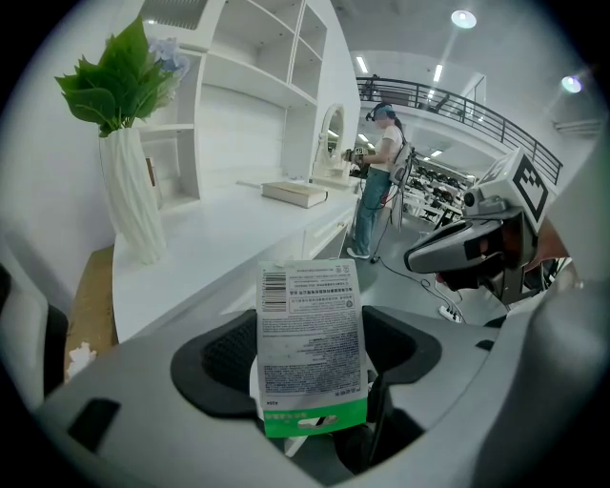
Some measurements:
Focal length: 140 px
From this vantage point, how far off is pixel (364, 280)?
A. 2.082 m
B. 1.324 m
B
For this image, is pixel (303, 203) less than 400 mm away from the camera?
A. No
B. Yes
A
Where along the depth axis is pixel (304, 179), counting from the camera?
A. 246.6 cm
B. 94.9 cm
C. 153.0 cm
B
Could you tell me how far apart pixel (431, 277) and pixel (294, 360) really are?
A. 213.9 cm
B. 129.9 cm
A
